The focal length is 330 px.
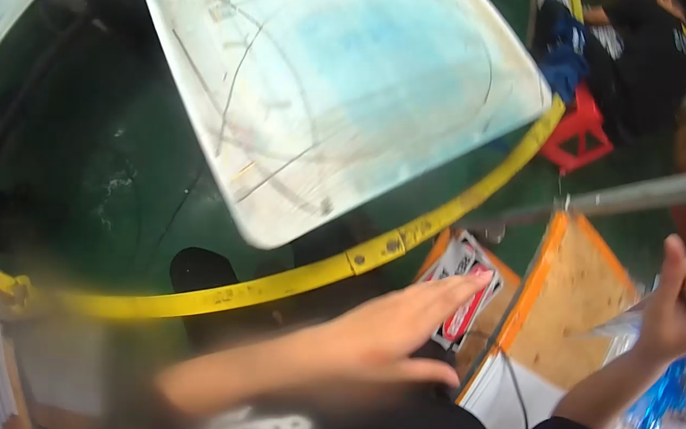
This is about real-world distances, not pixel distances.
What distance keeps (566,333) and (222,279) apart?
0.874m

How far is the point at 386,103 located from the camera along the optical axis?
461 millimetres

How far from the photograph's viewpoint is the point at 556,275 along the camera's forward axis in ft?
1.907

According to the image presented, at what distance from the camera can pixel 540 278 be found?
0.575 meters

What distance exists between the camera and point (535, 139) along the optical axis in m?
0.678

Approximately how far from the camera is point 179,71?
424 millimetres

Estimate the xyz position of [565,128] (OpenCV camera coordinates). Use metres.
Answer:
(0.971, -0.393, 1.182)

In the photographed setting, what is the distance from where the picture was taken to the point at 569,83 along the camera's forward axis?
697 mm

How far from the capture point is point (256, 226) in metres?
0.414

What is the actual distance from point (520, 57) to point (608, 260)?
0.518 metres

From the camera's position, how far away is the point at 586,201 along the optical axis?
54.6 centimetres

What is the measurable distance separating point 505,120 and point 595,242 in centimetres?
39.7

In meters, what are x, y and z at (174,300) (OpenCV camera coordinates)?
(-0.303, 0.152, 0.528)

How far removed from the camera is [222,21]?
0.440m

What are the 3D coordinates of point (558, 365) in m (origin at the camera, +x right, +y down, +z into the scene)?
(0.486, 0.326, 0.571)

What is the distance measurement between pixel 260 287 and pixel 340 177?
0.246 metres

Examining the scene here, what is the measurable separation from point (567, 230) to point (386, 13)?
0.554 meters
